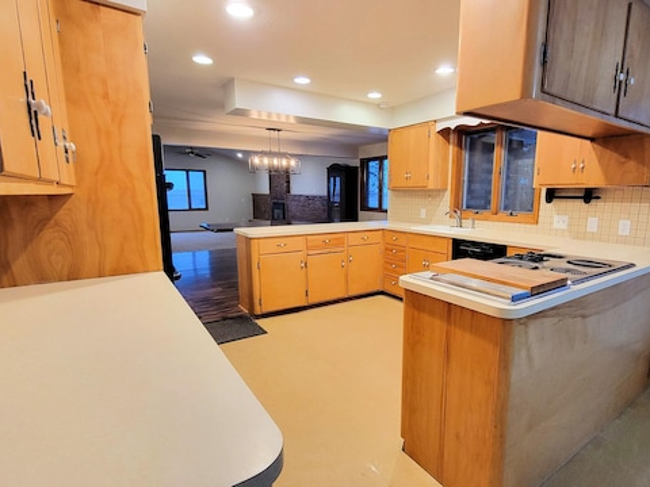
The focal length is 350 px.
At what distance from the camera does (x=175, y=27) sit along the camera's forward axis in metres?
2.49

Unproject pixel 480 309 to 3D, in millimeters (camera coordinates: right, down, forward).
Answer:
(586, 247, 1257)

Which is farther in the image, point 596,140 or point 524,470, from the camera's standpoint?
point 596,140

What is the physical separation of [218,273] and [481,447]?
5.00 metres

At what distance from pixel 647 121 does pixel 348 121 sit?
3.00 metres

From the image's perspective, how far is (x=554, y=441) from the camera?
1.51 m

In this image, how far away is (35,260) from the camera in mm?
1596

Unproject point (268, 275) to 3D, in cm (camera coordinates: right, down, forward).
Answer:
(-55, 32, 364)

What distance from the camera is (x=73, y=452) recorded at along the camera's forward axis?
58cm

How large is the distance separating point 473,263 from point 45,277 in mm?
1936

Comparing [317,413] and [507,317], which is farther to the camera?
[317,413]

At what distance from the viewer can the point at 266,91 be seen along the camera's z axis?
3685 mm

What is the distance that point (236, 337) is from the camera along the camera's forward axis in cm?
323

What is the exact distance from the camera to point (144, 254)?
177cm

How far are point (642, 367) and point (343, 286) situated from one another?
274 centimetres

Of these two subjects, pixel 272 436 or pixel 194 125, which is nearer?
pixel 272 436

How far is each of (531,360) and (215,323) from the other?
9.73 ft

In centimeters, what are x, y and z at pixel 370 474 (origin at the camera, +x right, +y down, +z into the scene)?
(22, 109, 163)

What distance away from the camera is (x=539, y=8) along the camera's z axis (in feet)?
3.67

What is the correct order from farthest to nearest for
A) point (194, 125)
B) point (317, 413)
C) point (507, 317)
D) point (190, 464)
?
point (194, 125) > point (317, 413) > point (507, 317) > point (190, 464)

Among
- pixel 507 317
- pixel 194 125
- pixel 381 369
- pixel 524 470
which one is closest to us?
pixel 507 317

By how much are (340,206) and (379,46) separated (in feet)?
17.2

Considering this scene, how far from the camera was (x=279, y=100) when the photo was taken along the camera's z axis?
12.4 feet
